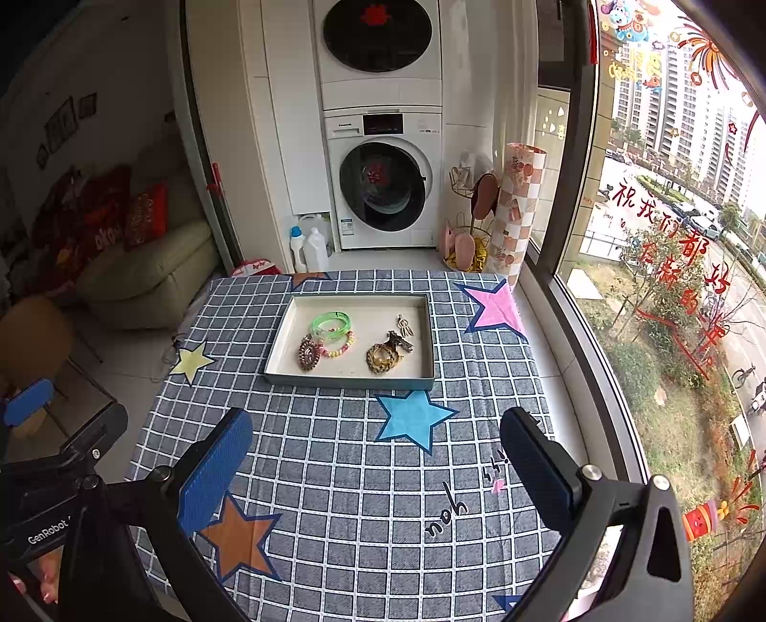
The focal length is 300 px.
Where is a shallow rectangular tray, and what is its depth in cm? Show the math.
Location: (373, 314)
Edges: (274, 339), (432, 342)
Span in pixels = √((432 - 274)² + (342 - 339)²) = 158 px
True span ≈ 30.1 cm
Distance = focal length × true span / span in pixels = 300 × 30.1 / 158 = 57.2 cm
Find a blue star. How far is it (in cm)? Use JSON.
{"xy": [413, 415], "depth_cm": 44.8}
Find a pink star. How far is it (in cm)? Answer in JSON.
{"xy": [498, 312], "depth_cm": 59.6}
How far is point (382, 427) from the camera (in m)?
0.436
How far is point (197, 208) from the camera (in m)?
1.312
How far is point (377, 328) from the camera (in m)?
0.577
